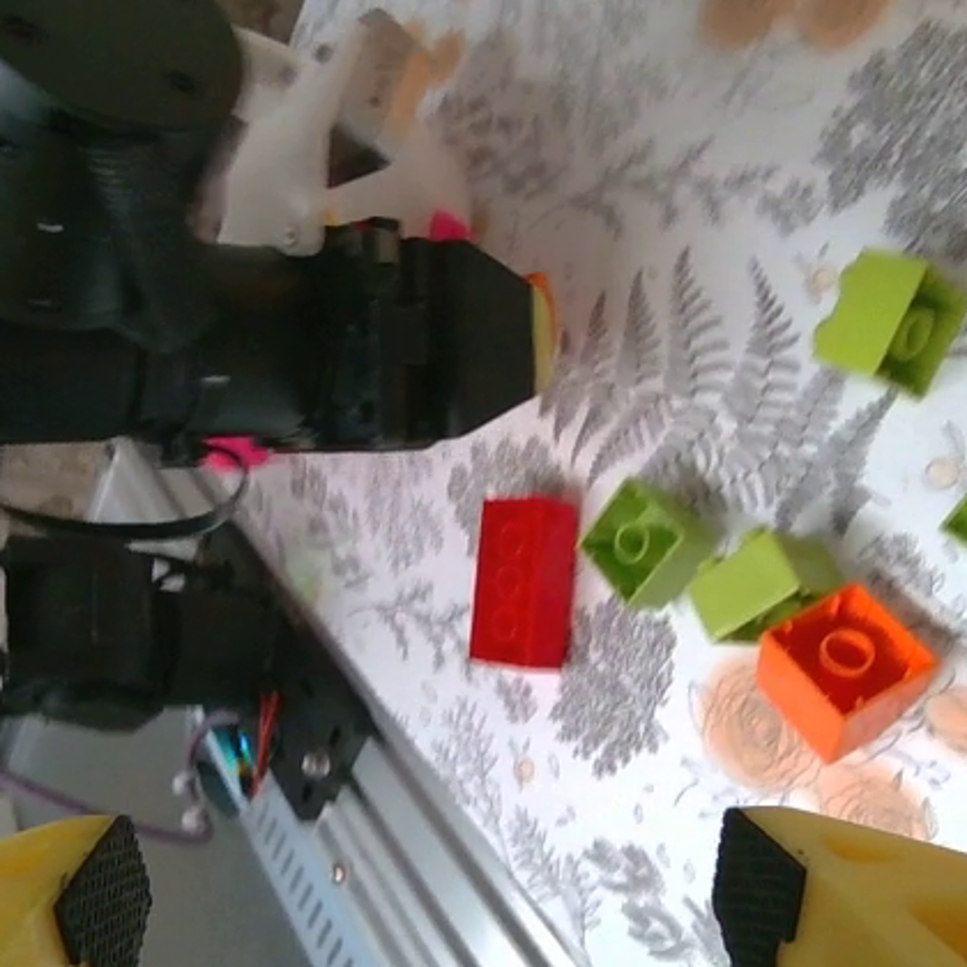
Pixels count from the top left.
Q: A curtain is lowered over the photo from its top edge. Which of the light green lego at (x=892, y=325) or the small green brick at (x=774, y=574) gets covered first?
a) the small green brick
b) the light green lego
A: b
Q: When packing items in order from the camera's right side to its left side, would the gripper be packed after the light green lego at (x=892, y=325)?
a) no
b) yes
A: b
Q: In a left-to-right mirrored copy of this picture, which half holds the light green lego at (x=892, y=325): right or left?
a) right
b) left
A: b
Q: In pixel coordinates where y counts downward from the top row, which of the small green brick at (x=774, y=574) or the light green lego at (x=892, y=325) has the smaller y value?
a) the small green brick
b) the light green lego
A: b
